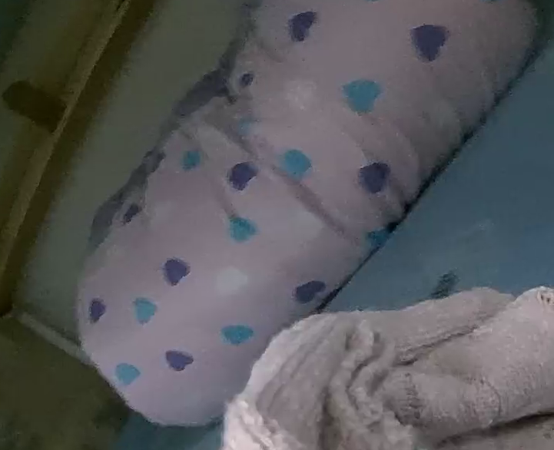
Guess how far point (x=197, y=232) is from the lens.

31.0 inches

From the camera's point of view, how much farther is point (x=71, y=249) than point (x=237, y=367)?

26.4 inches

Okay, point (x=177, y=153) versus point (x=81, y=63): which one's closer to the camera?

point (x=177, y=153)

